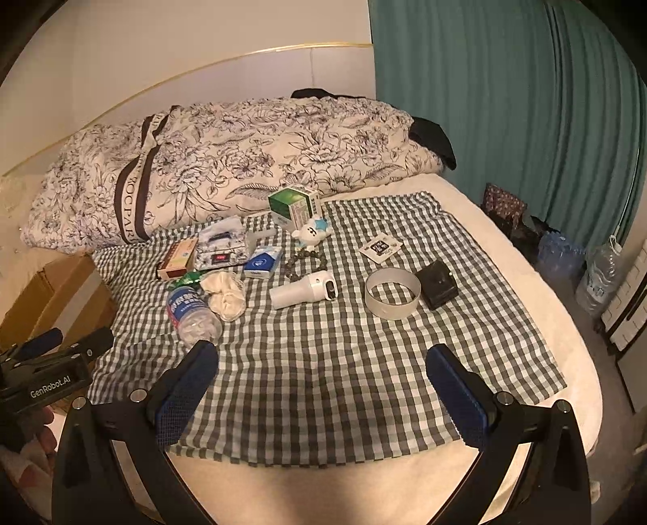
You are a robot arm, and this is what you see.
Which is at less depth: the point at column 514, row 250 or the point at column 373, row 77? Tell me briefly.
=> the point at column 514, row 250
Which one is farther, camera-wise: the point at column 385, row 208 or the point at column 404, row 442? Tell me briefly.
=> The point at column 385, row 208, by depth.
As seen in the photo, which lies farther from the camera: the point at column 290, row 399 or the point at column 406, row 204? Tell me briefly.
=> It's the point at column 406, row 204.
